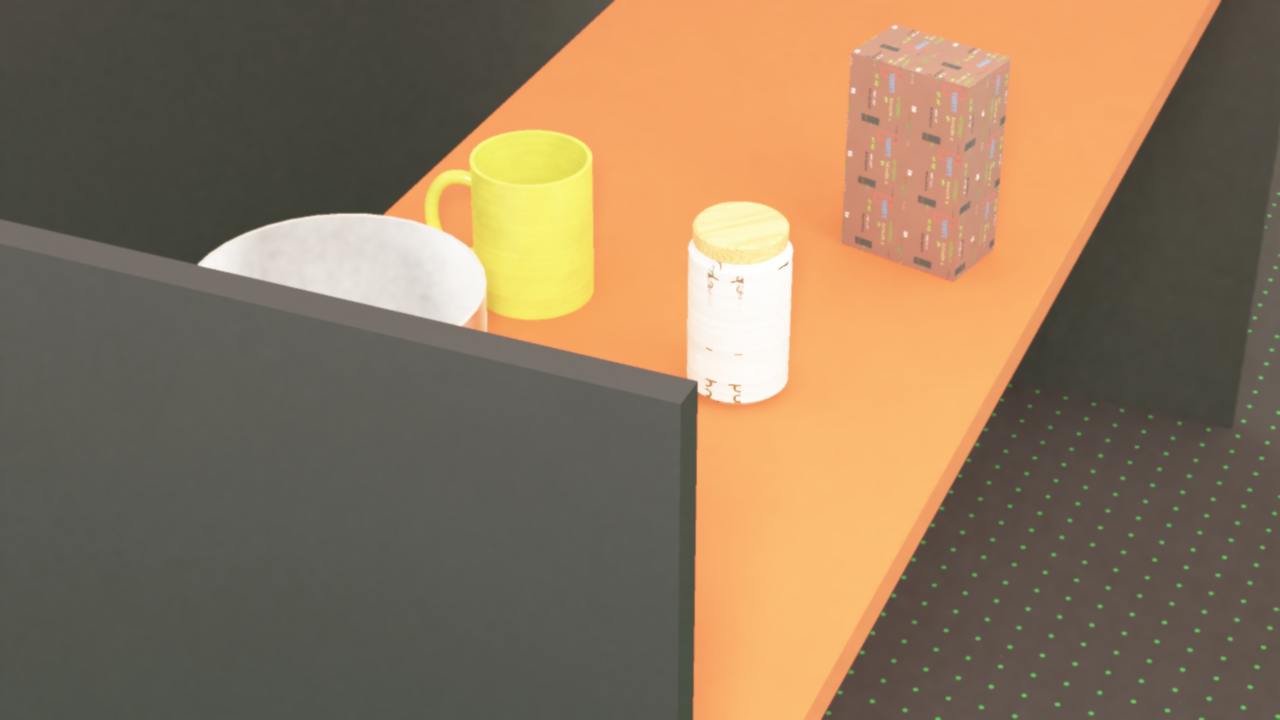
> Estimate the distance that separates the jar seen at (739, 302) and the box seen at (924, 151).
Around 0.24 m, point to point.
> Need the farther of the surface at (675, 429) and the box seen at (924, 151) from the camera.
The box seen at (924, 151) is the more distant one.
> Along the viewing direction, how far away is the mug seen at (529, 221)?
Roughly 1.72 m.
